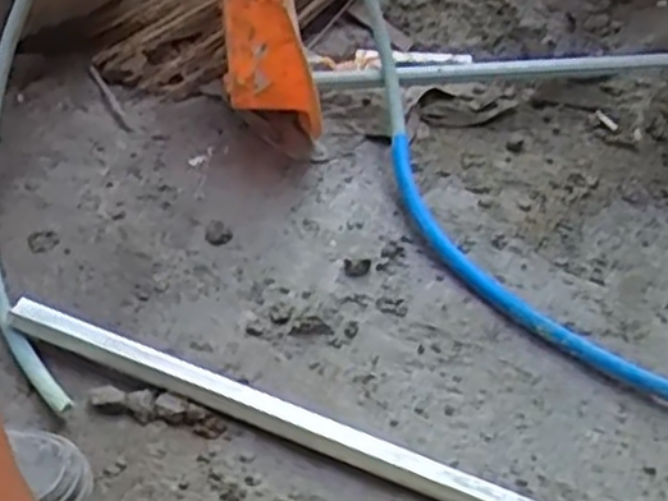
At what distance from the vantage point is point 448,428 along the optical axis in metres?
0.758

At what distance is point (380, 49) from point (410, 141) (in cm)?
14.3

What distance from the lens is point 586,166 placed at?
1032 mm

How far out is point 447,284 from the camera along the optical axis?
86.1 cm

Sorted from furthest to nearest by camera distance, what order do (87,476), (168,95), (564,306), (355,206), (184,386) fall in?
(168,95)
(355,206)
(564,306)
(184,386)
(87,476)

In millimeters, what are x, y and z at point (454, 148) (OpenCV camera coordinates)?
(143, -120, 1055)

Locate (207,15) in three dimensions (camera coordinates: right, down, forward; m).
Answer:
(-0.155, -0.288, 1.098)

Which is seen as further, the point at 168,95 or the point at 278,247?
the point at 168,95

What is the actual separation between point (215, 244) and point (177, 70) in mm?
309

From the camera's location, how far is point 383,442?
0.709 m

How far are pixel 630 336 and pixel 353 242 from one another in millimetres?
289

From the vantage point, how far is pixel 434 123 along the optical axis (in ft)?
3.521

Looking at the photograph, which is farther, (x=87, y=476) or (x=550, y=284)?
(x=550, y=284)

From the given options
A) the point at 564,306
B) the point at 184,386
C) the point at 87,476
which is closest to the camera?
the point at 87,476

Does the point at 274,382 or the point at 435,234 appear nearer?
the point at 274,382

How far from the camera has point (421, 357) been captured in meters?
0.805

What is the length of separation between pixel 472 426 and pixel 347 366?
12.3 cm

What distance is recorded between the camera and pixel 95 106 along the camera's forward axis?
1.037 metres

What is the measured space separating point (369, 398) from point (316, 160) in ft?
1.114

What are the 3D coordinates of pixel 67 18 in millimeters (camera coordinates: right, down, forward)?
(-318, -276, 1063)

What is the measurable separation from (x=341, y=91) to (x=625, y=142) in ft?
1.120

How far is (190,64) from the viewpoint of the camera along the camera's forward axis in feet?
3.670

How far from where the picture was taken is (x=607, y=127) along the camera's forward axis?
3.490 ft
